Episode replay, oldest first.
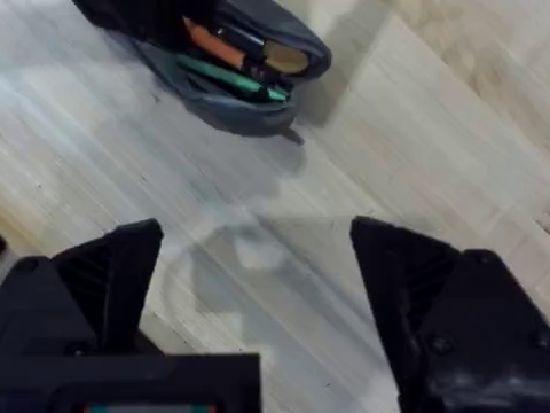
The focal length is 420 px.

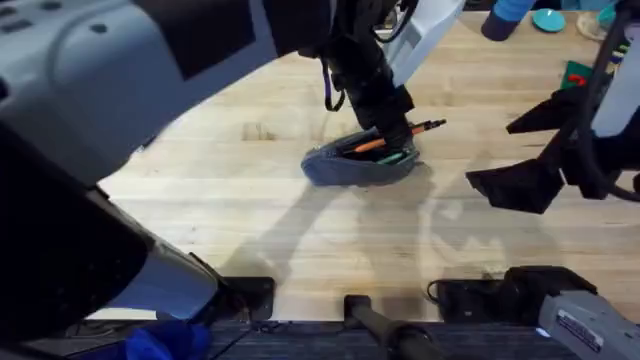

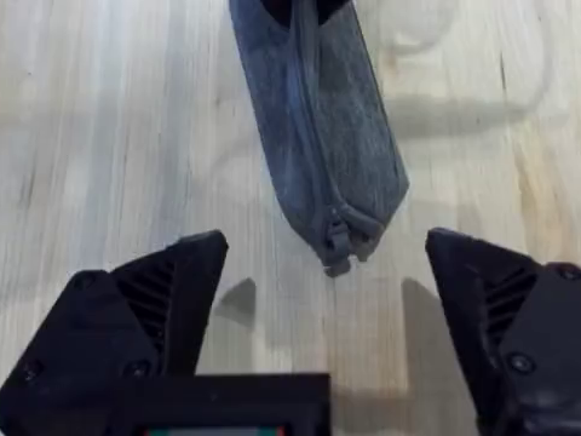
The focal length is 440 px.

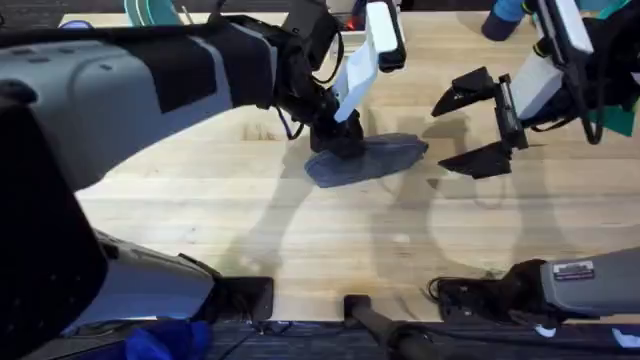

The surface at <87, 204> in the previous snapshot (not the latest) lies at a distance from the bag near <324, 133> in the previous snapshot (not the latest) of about 7 inches.
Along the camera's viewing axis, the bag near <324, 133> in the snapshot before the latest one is 9 inches out.
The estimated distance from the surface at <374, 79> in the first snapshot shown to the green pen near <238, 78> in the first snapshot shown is 5 inches.
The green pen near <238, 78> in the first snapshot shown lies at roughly 14 inches from the camera.
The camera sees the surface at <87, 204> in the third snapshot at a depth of 12 inches.
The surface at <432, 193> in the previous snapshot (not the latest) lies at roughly 12 inches from the camera.
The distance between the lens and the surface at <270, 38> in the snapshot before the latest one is 10 inches.
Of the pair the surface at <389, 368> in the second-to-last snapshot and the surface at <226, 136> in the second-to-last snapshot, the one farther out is the surface at <226, 136> in the second-to-last snapshot.
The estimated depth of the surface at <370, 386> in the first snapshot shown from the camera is 16 inches.
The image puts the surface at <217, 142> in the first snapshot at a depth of 15 inches.
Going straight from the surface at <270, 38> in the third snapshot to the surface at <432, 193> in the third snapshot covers 6 inches.
